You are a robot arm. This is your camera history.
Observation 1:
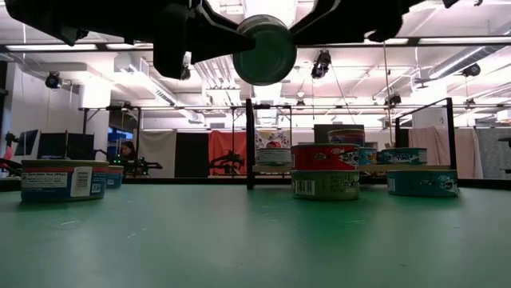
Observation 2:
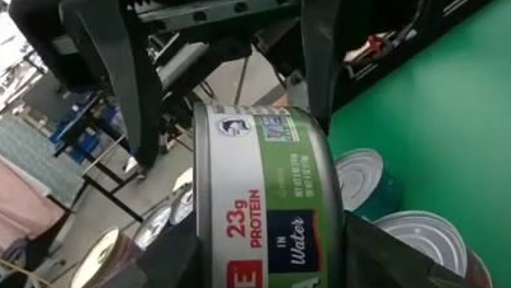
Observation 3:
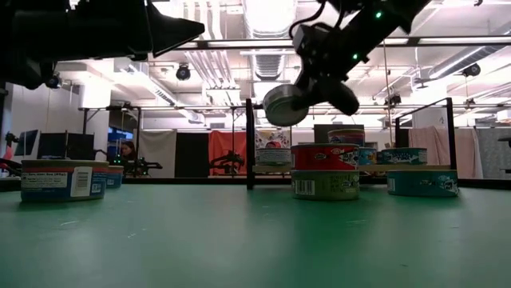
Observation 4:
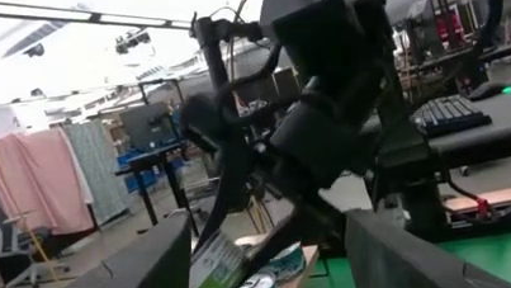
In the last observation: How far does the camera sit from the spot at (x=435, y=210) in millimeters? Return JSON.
{"estimate_mm": 602}

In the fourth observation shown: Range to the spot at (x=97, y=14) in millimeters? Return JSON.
{"estimate_mm": 3737}

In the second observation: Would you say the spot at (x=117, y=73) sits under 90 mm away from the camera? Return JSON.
{"estimate": false}

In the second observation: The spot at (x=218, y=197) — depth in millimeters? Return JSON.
{"estimate_mm": 90}

